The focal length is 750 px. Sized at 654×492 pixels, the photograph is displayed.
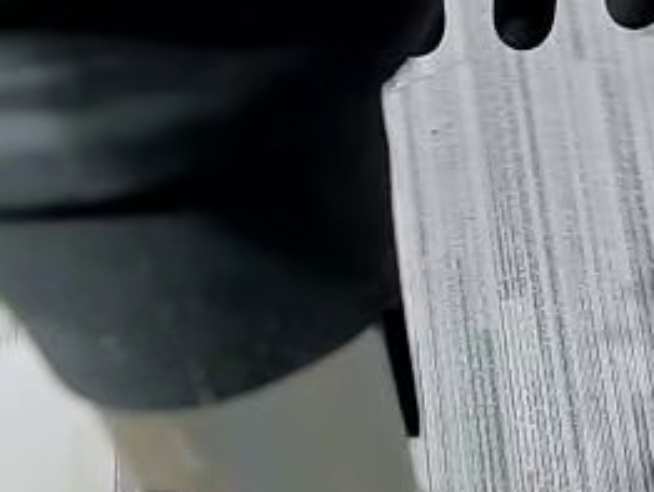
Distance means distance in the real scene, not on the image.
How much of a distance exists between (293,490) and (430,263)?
0.72 meters

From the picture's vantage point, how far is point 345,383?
68 mm

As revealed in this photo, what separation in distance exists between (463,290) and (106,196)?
709 mm

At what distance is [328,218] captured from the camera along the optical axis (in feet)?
0.20

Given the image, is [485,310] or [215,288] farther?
[485,310]

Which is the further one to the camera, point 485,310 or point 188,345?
point 485,310

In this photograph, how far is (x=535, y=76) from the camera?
2.258 feet

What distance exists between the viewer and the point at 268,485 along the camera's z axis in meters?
0.07

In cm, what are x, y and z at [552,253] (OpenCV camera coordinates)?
(20.5, 0.8, 67.4)

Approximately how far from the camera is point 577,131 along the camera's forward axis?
0.66 m

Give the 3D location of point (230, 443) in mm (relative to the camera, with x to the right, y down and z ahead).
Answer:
(-7, 15, 65)

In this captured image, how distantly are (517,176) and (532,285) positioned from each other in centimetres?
10.5

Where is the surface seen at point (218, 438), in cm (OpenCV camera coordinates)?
(-0.8, 1.5, 6.5)

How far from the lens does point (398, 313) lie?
73 millimetres

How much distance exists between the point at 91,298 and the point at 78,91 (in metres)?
0.01

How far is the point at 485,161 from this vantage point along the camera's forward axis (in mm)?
729

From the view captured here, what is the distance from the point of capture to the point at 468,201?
745 millimetres

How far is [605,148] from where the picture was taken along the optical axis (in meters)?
0.64

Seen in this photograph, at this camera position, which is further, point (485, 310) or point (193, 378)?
point (485, 310)

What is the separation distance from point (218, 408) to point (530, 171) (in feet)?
2.18

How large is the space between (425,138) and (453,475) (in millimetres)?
336
